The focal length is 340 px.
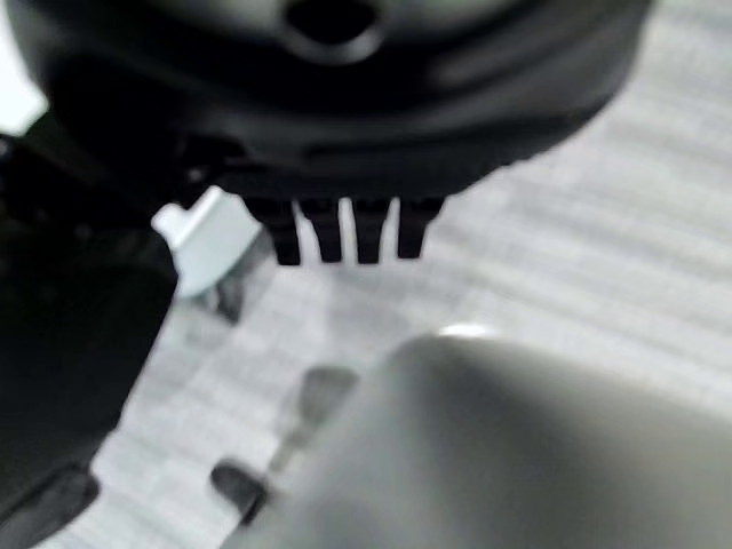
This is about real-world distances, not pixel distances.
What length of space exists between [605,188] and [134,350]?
0.706 meters

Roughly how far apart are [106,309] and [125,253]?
11 millimetres

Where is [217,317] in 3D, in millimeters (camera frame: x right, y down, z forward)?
(-297, 63, 697)

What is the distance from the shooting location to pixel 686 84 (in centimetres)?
56.6

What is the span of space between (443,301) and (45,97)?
23.35 inches

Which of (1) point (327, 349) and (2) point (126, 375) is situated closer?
(2) point (126, 375)

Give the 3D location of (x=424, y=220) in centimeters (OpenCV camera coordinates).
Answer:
(2.0, -2.2, 11.4)

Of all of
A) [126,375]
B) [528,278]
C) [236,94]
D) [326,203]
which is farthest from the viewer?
[528,278]

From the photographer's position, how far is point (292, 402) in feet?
2.084

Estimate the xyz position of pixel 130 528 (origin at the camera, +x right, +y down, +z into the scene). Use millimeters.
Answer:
(-451, 467, 660)

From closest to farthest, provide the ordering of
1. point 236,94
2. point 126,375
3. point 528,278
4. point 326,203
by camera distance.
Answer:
point 236,94, point 126,375, point 326,203, point 528,278

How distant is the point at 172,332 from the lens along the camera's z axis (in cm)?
71.7

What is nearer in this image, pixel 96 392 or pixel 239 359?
pixel 96 392

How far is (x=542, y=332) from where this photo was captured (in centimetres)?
57.1

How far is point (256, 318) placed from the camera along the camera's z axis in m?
0.681

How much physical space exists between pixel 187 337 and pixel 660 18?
105.0 cm

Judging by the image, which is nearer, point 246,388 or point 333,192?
point 333,192

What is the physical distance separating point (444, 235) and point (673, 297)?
0.369 meters

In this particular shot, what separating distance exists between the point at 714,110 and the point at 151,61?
0.825m

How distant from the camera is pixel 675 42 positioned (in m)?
0.575

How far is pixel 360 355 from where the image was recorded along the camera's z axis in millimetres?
624

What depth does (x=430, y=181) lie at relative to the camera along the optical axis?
0.231ft

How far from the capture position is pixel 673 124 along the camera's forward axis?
1.861 ft
